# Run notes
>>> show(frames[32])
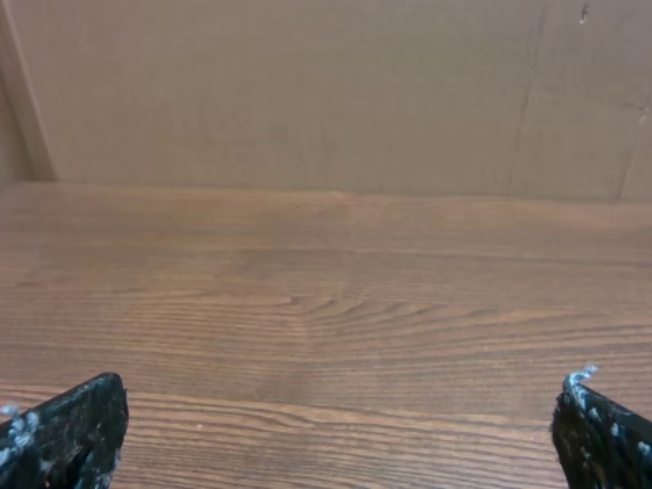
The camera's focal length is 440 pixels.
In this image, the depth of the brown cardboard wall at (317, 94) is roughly 22.5 in.
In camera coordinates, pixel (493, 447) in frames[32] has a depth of 10.5 in.
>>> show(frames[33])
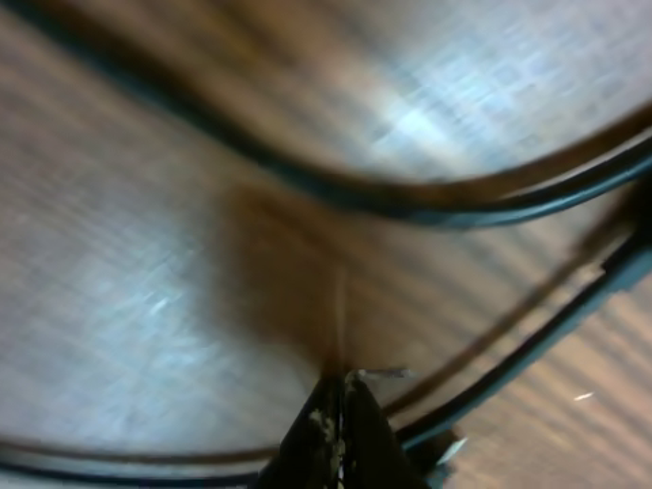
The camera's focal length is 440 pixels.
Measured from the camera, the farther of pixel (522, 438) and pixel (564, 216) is pixel (522, 438).
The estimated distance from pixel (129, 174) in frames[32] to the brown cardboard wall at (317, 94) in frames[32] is 12.1 in.
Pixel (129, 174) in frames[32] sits 26.2 in from the camera.
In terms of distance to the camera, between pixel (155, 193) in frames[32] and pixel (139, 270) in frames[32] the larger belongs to pixel (155, 193) in frames[32].
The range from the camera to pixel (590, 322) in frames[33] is 3.5 in.
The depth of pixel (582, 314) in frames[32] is 14.7 in.
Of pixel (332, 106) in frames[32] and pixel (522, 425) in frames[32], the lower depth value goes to pixel (522, 425) in frames[32].
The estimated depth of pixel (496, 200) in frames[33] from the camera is 3.0 in.
